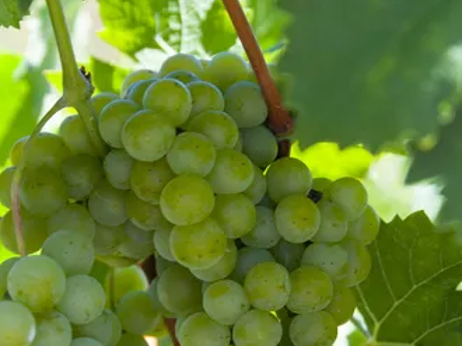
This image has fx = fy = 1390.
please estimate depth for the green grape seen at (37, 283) 39.7 centimetres
